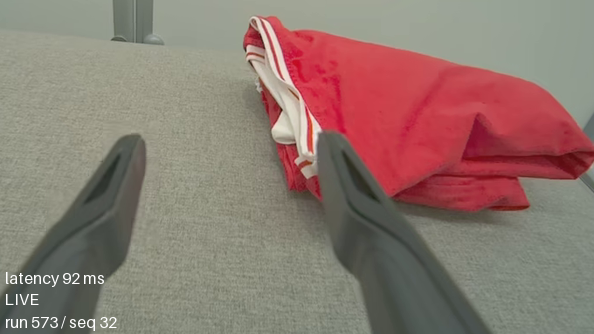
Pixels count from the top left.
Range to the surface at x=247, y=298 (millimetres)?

223 millimeters.

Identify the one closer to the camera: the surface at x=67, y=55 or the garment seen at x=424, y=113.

The garment seen at x=424, y=113.

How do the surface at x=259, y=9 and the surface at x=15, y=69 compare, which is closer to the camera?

The surface at x=15, y=69.

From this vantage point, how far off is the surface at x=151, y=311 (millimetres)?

205 millimeters.

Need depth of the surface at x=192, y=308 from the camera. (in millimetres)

212 millimeters.

